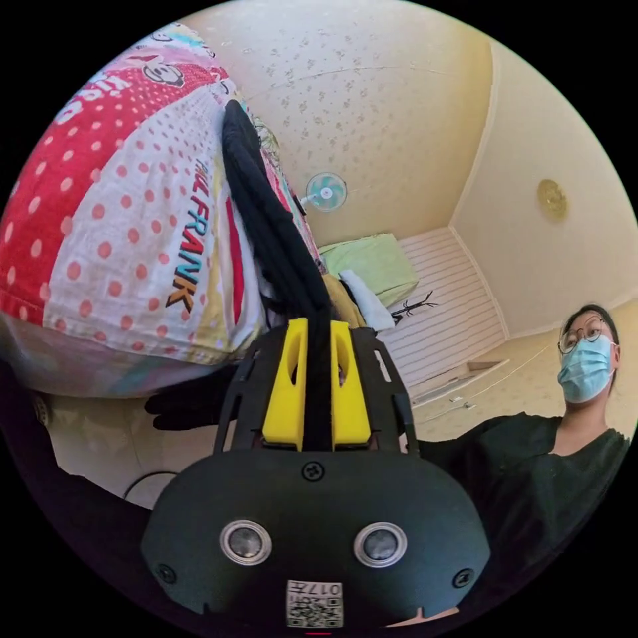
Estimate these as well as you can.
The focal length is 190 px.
From where the picture was taken, pixel (379, 223) is about 242 cm away.
The estimated depth of pixel (392, 217) from the camera is 234 cm.
The distance from the camera to pixel (466, 291) is 242 cm.
From the viewpoint of this photo, pixel (351, 159) is 146 cm away.
Measured from the camera, pixel (360, 443) is 6 cm away.
The Euclidean distance from pixel (351, 159) to pixel (435, 341) measures 259 cm.
